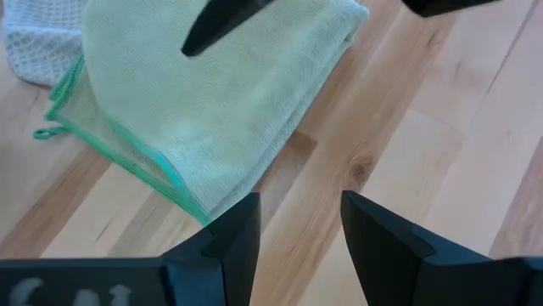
Relative to my fingertips, how far to the side is the cloth located at (40,21)?
A: right 21.8 centimetres B: left 21.8 centimetres
B
Say whether the green towel located at (191,119) is less than 30 centimetres from the pincer tips.
A: Yes B: No
A
How far forward of the tool tip is the cloth located at (40,21), along the tool axis?
A: 8.7 centimetres B: 17.0 centimetres
B
